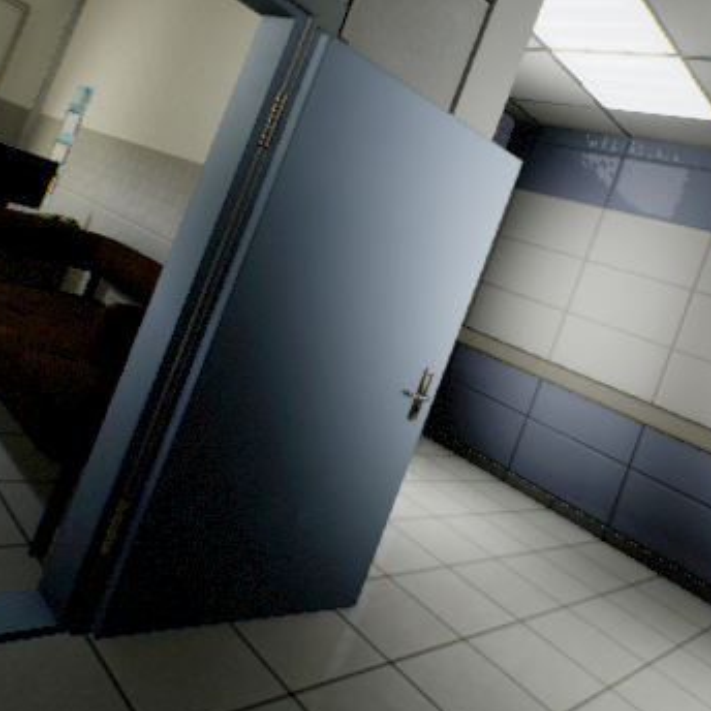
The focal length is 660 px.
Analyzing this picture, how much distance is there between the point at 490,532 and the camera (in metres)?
4.58

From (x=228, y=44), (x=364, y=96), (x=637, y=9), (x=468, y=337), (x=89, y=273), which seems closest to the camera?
(x=364, y=96)

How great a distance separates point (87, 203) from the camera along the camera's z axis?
194 inches

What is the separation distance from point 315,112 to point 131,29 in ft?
12.4

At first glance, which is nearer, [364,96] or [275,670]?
[364,96]

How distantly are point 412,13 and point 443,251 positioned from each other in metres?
0.91

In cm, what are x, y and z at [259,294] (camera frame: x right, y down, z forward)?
(-30, -21, 220)

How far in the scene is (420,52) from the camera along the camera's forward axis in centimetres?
239

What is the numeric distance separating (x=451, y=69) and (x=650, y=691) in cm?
297

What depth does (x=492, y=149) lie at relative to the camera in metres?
2.58

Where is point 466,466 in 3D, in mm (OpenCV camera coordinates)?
(1022, 954, 6048)

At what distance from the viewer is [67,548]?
2.37 m

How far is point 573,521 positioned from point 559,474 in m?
0.39

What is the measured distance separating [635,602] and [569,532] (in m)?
0.98

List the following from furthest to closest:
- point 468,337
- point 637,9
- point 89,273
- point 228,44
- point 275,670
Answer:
point 468,337 > point 89,273 > point 228,44 > point 637,9 > point 275,670

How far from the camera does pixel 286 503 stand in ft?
8.45

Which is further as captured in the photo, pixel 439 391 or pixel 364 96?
pixel 439 391

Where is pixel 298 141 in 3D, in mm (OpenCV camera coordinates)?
(-176, -693, 2080)

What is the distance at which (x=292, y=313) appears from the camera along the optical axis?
7.54 ft

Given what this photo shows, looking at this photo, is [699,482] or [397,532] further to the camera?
[699,482]

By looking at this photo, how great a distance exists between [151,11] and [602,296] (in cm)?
427

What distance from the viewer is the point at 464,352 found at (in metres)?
6.47

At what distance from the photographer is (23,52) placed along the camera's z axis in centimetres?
595
